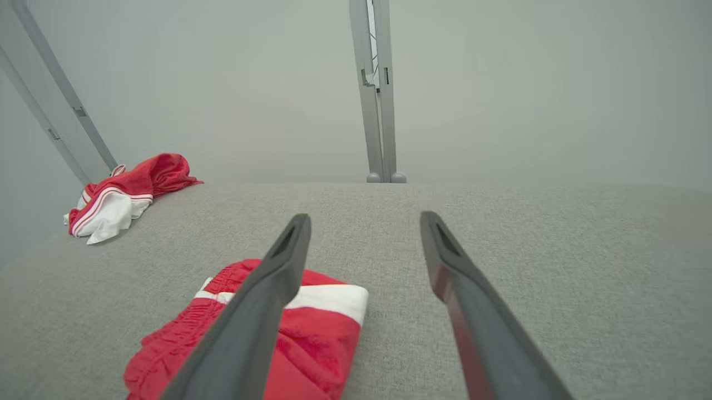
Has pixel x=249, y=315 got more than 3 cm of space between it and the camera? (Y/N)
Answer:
Y
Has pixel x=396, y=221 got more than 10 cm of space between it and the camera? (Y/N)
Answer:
Y
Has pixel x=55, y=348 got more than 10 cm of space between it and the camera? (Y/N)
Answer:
Y
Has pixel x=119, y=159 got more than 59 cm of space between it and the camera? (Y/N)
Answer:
Y
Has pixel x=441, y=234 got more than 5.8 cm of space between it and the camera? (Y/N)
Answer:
Y
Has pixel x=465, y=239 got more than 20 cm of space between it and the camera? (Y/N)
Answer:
Y
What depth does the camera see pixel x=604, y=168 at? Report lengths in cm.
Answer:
I'd say 60 cm.
